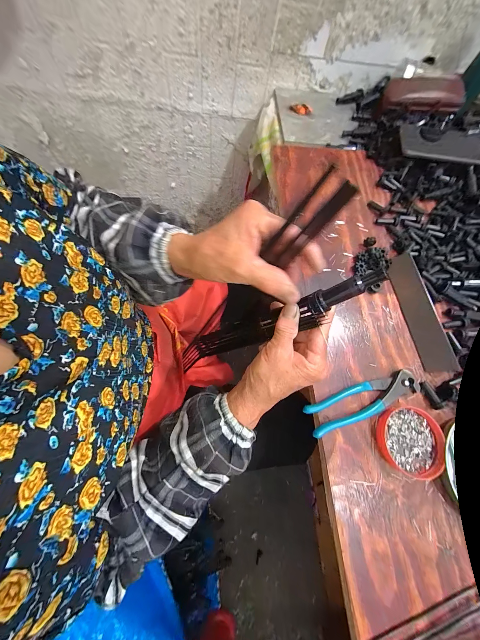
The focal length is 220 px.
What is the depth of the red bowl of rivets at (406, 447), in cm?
28.2
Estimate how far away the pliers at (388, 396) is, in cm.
29.4
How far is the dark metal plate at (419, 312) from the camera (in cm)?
34.5
